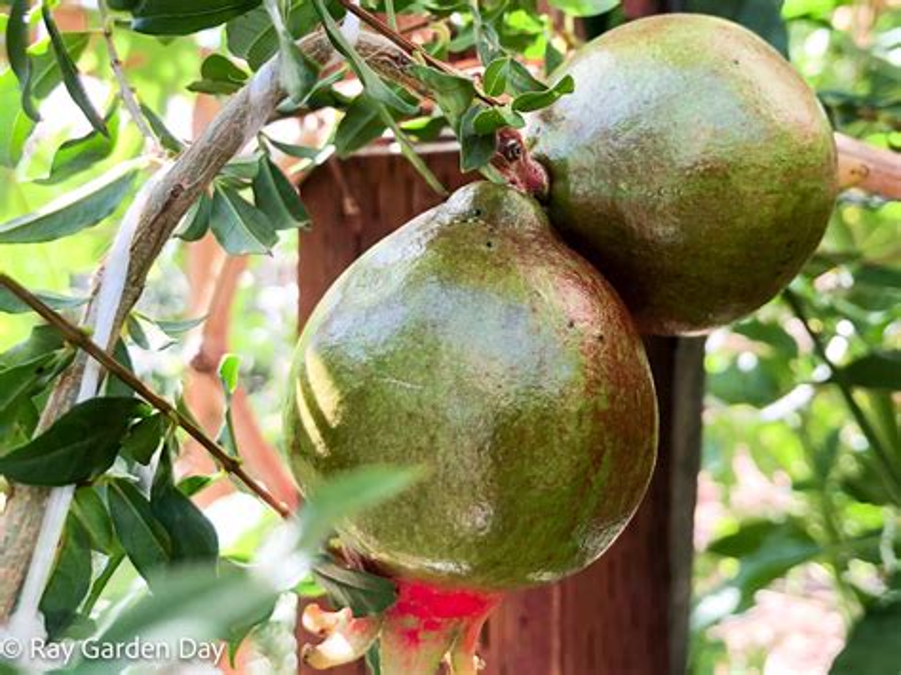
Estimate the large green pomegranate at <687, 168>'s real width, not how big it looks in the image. Around 3.1 in across.
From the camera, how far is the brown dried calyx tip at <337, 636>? Close to 19.1 in.
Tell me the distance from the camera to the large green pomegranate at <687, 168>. About 18.5 in.
